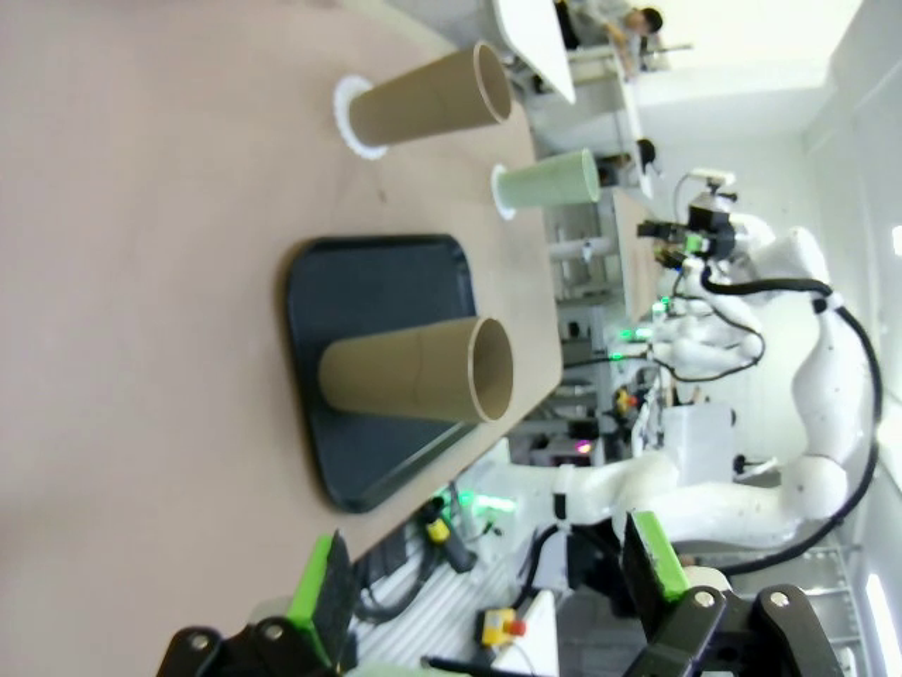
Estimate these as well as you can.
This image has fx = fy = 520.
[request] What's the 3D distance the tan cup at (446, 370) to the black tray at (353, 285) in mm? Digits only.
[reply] 177
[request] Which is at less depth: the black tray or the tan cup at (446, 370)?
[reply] tan cup
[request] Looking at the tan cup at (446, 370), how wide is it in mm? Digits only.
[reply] 70
